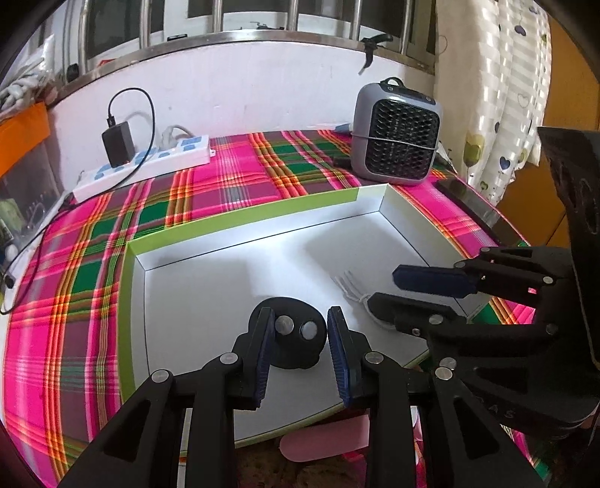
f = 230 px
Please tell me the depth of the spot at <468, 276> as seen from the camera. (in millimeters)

113

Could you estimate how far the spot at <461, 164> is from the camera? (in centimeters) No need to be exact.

36

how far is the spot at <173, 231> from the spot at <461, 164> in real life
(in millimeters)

502

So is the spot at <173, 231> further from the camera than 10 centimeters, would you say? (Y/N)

Y

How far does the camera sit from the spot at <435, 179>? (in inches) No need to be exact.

13

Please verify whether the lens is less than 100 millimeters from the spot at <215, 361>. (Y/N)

Y

